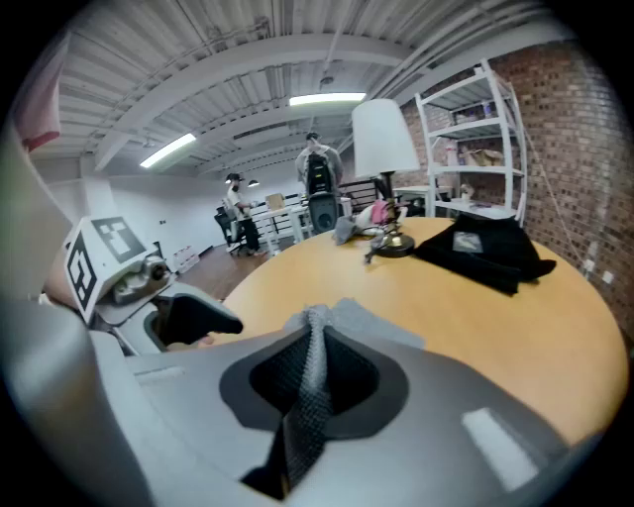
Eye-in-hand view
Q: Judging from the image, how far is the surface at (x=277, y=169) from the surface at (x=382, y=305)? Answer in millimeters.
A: about 6224 mm
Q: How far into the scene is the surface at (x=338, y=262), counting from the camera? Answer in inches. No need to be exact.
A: about 16 in
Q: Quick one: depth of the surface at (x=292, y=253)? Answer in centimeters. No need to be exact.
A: about 53 cm
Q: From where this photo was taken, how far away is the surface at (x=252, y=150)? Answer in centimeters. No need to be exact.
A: about 416 cm
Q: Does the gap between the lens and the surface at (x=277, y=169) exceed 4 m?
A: yes
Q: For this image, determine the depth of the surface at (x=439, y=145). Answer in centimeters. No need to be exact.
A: about 172 cm
